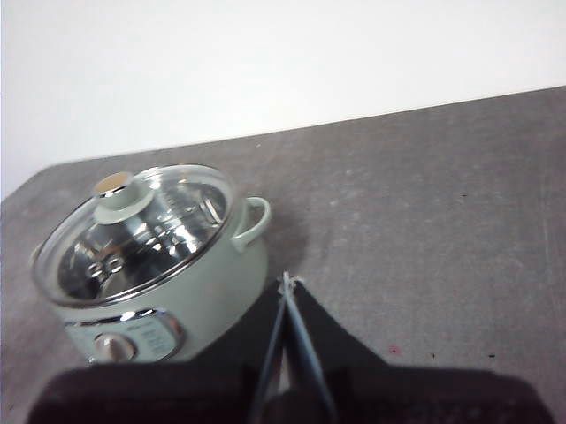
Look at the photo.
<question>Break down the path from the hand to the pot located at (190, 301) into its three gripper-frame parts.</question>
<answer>9.7 centimeters to the left, then 15.3 centimeters down, then 21.8 centimeters forward</answer>
